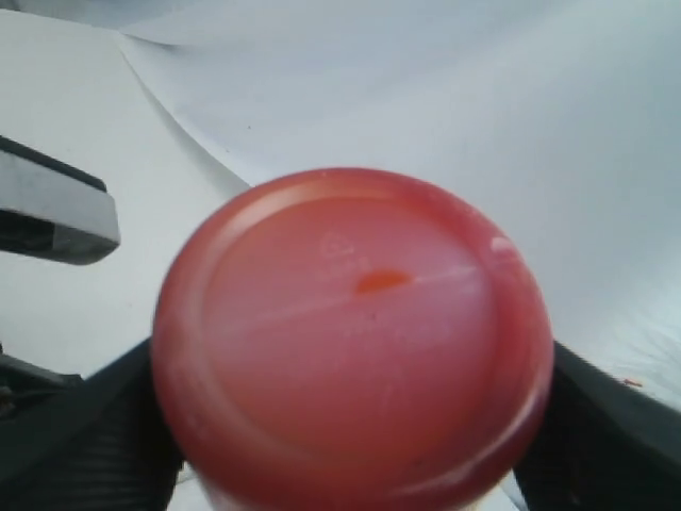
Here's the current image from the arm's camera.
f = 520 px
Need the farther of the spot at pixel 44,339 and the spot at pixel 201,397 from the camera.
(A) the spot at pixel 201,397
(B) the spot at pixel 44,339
B
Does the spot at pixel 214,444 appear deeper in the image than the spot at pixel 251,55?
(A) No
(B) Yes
A
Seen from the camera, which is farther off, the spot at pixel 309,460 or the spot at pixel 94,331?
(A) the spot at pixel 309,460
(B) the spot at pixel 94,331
B
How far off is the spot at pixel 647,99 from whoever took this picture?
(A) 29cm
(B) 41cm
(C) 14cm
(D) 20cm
B
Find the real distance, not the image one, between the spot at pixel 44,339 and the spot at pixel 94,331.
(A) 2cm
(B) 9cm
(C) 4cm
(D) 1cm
C
